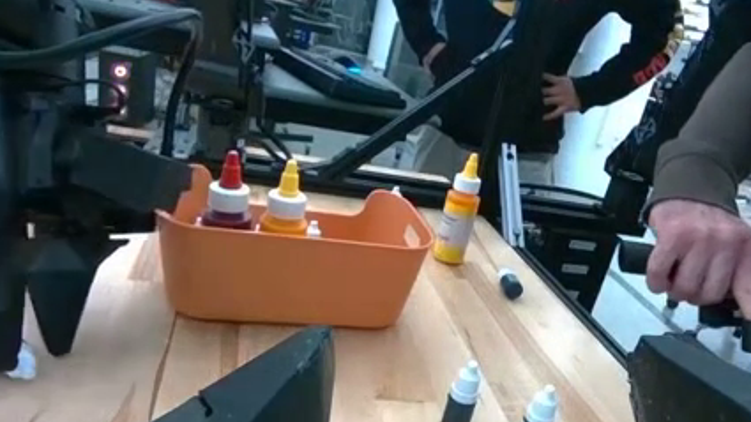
Prompt: The orange tray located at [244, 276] — how far ahead of the fingertips along the approach axis? (Unit: centimeters) Return JSON.
Response: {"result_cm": 28.8}

Prompt: right of the claw: the orange tray? Return JSON.
Response: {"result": false}

